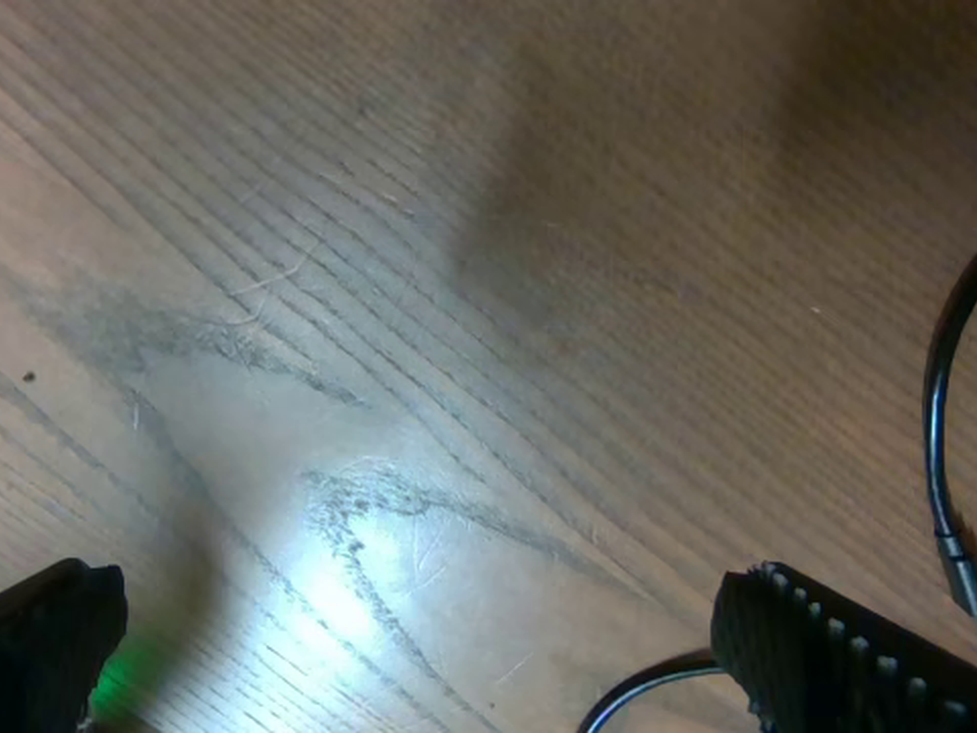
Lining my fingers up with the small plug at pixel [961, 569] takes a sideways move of 0.157 metres right.
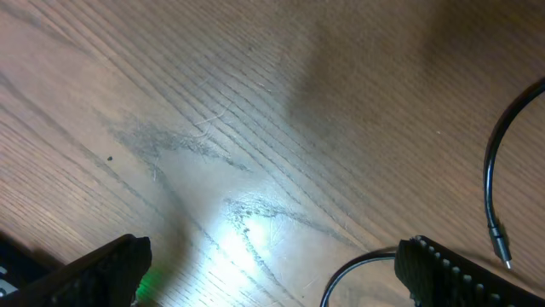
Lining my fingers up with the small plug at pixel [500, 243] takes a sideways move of 0.158 metres right.
